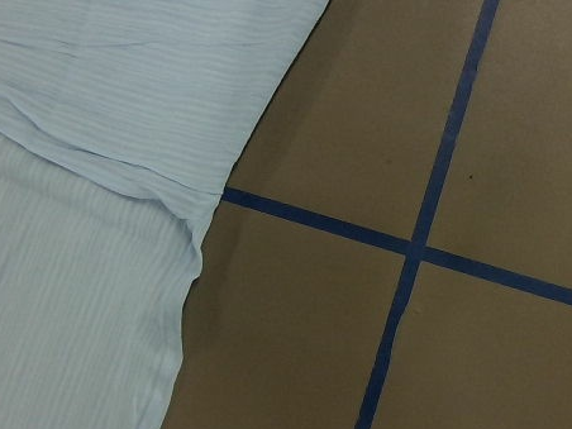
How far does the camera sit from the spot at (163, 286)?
Looks like 394 millimeters.
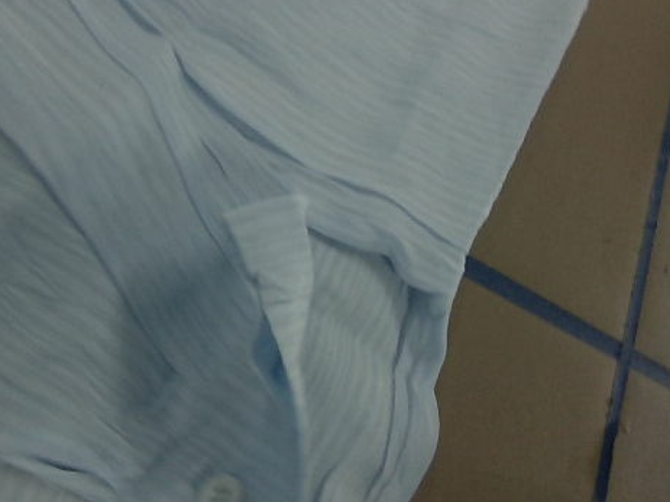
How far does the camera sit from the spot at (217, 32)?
Looks like 220 millimeters.
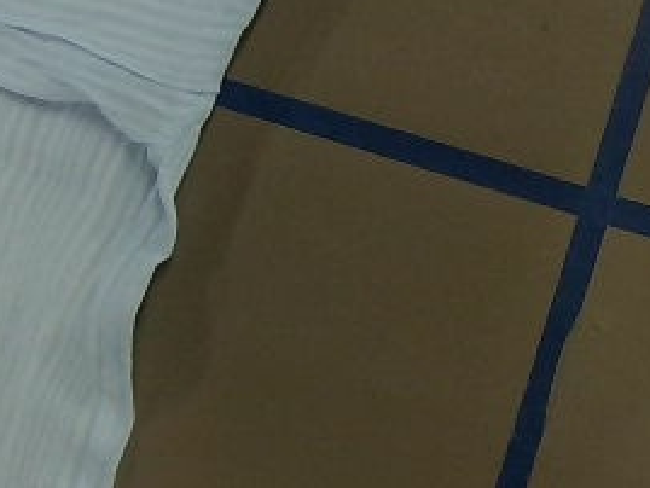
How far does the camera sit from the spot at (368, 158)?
Looks like 372 millimeters.
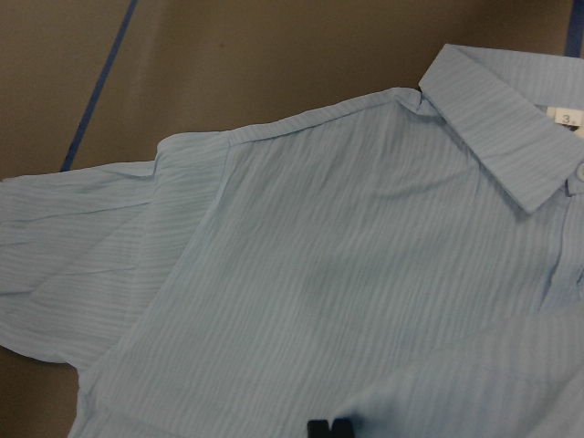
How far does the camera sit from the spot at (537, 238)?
Looks like 263 millimeters.
